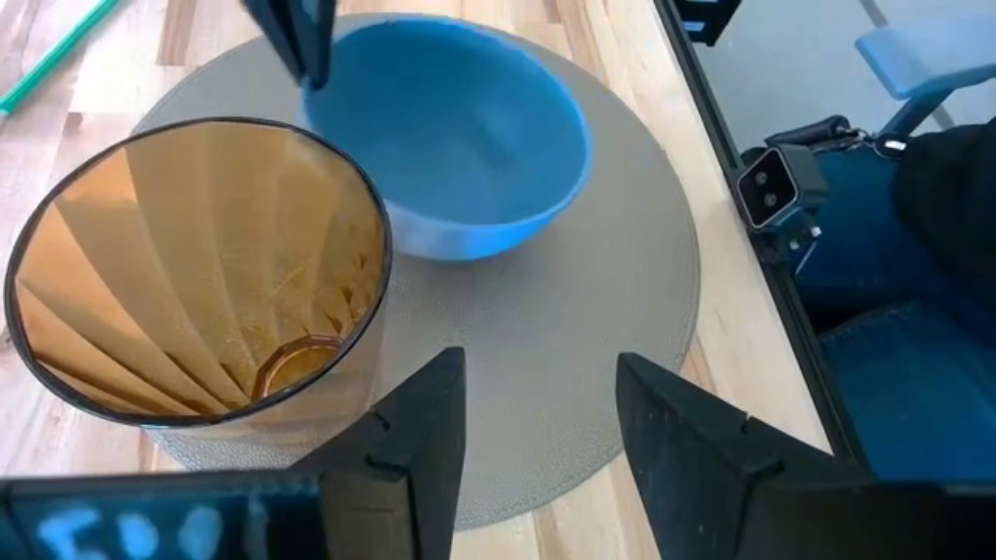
Input: With depth measured from the camera, does `depth(the cup @ (x=198, y=273)) < depth(the green straw @ (x=28, y=83))` hold?
Output: Yes
Input: True or false: from the camera, it is false that the green straw @ (x=28, y=83) is right of the cup @ (x=198, y=273)?
Output: True
Input: If you guide a person facing the camera toward the cup @ (x=198, y=273) by clock directions, with 12 straight ahead, is it closer to 3 o'clock or 9 o'clock?
Output: 3 o'clock
Input: If a background remover erased everything farther away than the nearer of the cup @ (x=198, y=273) and the green straw @ (x=28, y=83), would the cup @ (x=198, y=273) be erased?
Output: No
Input: From the camera's view, if a tape measure were pulled out from the gripper to reach the green straw @ (x=28, y=83), which way would it extend, right or left?
Output: Left
